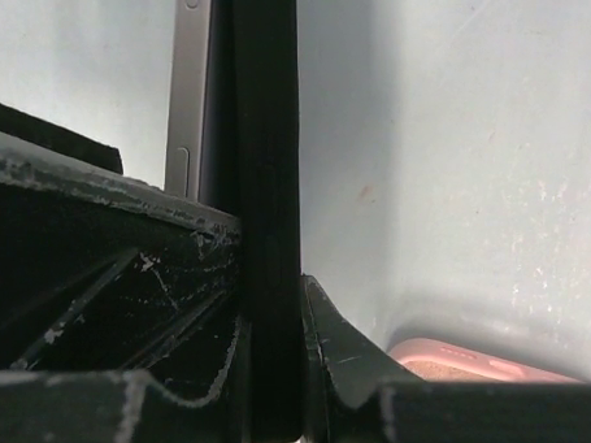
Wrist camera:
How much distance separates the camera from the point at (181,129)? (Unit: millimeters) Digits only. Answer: 102
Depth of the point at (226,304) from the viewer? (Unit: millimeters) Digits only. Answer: 111
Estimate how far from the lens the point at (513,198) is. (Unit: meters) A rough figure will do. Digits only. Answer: 0.16
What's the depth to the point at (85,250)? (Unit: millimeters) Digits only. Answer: 75
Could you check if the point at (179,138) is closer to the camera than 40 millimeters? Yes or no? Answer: no
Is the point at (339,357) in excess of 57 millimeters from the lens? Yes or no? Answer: yes
